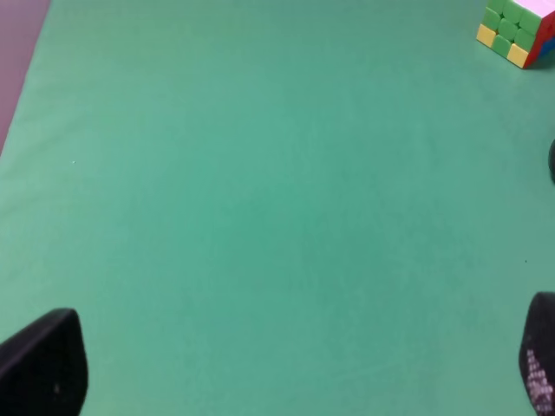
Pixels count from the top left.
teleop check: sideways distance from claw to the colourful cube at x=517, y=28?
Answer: 19.9 centimetres right
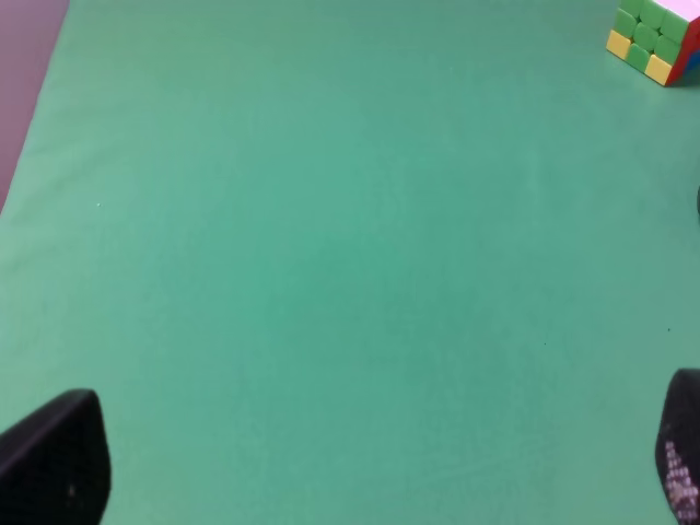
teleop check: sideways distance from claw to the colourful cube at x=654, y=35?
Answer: 20.0 centimetres right
